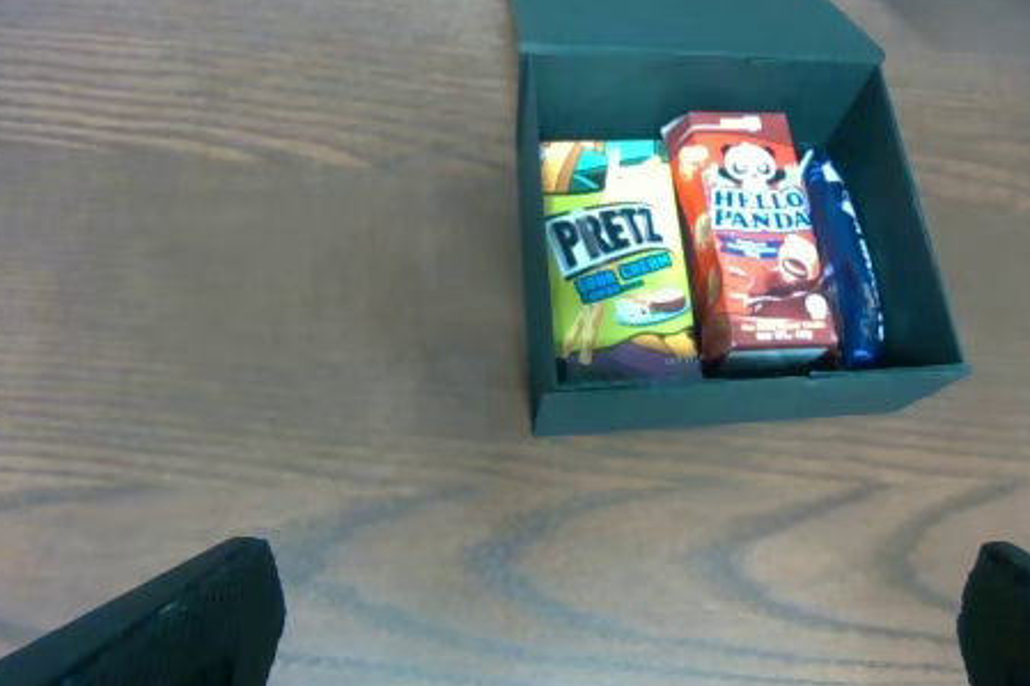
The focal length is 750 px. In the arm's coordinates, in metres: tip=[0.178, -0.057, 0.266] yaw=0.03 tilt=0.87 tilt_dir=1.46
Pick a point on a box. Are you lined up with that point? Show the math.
Box: at (673, 21)
Spot straight below the gripper: (515, 620)
Offset right in the image ≈ 0.067 m
Offset up in the image ≈ 0.309 m
Image right, in the arm's axes = (cos(yaw), sin(yaw)) = (cos(0.03), sin(0.03)) = (1.000, 0.030)
Image up, in the arm's axes = (-sin(yaw), cos(yaw)) = (-0.030, 1.000)
Move = offset right × image right + offset up × image up = 0.067 × (1.000, 0.030) + 0.309 × (-0.030, 1.000) = (0.058, 0.311) m
New position = tip + move = (0.178, -0.057) + (0.058, 0.311) = (0.236, 0.254) m
Length of the move = √(0.058² + 0.311²) = 0.316 m
Lined up (within 0.02 m)? 0.316 ≥ 0.02, so no
